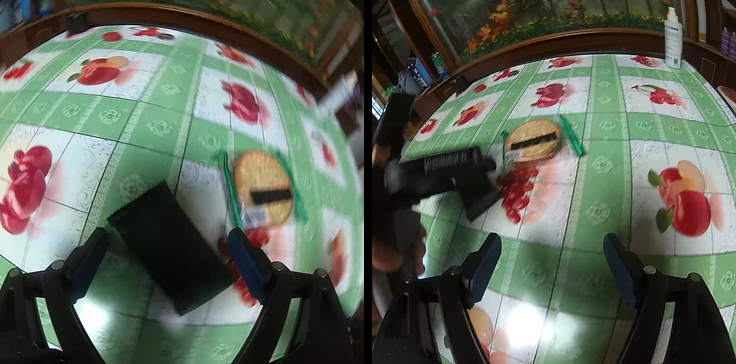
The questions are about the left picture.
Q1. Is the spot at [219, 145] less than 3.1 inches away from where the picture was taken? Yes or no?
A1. no

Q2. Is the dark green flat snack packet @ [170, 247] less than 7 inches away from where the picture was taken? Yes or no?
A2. yes

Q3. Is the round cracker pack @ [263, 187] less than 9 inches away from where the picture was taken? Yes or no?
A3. yes

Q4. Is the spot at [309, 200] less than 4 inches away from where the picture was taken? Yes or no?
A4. no

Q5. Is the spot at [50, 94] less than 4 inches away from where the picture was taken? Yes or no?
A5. no

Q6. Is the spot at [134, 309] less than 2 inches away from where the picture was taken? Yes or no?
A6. no

